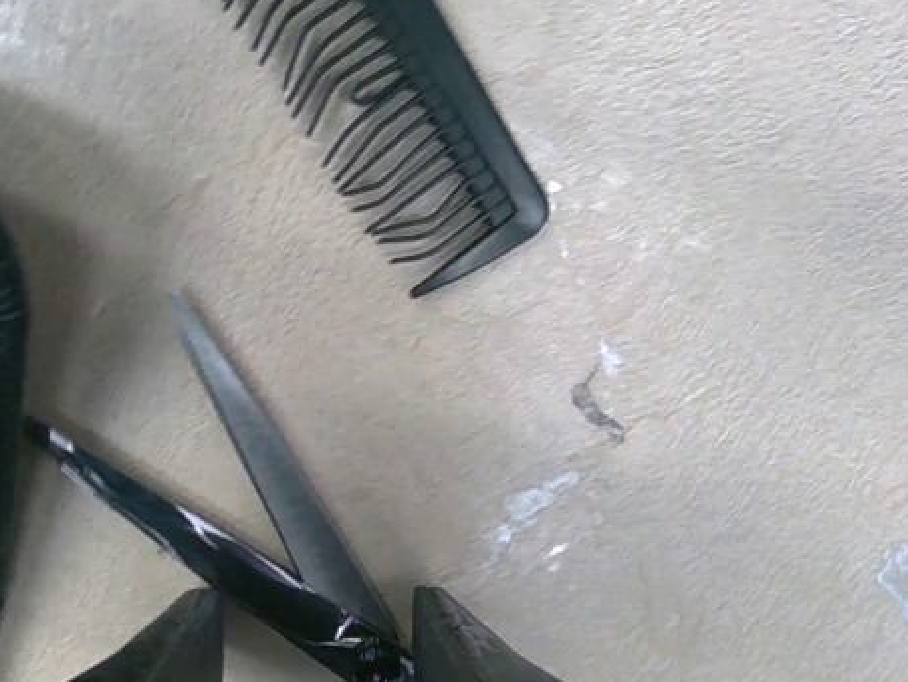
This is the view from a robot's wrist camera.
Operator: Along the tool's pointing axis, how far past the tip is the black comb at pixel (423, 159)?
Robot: 1.4 inches
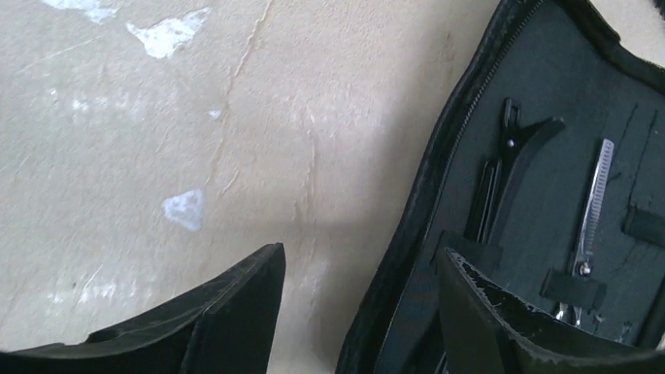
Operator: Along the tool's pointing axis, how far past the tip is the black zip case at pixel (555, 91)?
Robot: 3.5 inches
